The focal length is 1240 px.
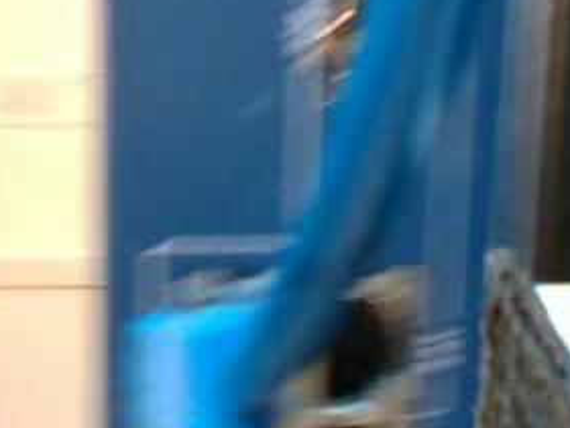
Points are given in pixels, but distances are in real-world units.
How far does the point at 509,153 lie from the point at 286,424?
1.61 inches

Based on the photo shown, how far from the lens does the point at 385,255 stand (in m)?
0.142

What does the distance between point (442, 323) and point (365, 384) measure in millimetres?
12

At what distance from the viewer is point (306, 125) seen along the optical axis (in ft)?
0.468

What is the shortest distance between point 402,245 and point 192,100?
1.14 inches

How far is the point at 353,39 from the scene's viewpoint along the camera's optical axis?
140 millimetres

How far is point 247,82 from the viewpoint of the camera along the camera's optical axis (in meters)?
0.142

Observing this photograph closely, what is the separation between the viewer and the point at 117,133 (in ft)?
0.470

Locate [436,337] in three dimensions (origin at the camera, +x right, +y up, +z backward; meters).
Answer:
(0.018, -0.014, -0.144)

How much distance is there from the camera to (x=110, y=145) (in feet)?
0.471

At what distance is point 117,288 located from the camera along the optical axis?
0.484ft

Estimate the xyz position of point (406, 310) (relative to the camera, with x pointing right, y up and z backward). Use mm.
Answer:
(14, -11, -143)

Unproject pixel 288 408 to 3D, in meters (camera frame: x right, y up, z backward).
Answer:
(0.000, -0.023, -0.146)

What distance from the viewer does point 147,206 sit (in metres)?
0.146

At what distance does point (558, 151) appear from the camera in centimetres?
13.4
